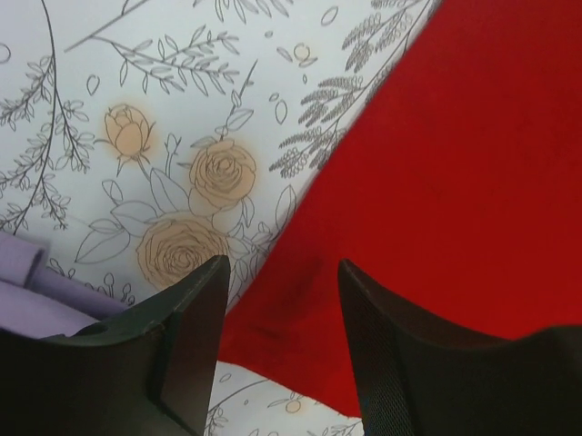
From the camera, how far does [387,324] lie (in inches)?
3.10

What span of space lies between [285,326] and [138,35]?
0.448 ft

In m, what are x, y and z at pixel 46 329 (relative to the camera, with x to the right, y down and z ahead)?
(-0.089, 0.041, 0.132)

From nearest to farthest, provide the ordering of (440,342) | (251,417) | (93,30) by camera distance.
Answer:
(440,342) → (93,30) → (251,417)

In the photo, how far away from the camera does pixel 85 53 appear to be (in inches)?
4.97

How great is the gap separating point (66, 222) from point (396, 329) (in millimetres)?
133

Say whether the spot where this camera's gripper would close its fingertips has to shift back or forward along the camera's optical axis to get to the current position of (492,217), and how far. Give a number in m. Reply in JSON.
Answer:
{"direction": "forward", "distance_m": 0.019}

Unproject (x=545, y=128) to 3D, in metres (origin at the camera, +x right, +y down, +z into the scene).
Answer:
(0.117, -0.042, 0.158)

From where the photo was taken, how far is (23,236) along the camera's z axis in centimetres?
14.3

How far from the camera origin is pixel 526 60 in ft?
0.485

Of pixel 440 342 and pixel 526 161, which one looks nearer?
pixel 440 342

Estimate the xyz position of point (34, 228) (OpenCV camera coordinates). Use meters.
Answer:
(-0.101, 0.003, 0.142)

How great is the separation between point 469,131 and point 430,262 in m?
0.063

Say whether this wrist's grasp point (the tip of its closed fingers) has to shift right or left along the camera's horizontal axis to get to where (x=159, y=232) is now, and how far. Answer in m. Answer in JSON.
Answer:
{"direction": "left", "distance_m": 0.051}

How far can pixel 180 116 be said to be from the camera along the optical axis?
0.451 ft

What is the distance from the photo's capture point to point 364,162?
153 millimetres

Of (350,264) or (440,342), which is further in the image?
(350,264)

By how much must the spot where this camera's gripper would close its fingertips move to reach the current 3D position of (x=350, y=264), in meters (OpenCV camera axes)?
(0.026, -0.002, -0.017)

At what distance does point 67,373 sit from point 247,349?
13.3 cm

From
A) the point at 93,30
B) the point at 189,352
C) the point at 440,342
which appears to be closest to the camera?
the point at 440,342

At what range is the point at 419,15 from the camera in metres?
0.138

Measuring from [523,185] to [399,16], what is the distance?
0.096 m

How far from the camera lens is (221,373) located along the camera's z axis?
0.177m

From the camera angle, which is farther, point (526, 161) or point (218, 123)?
point (526, 161)

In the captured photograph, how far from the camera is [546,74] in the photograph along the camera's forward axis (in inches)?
5.93

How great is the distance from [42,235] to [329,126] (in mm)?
126

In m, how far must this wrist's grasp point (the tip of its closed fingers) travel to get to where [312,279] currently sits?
0.024
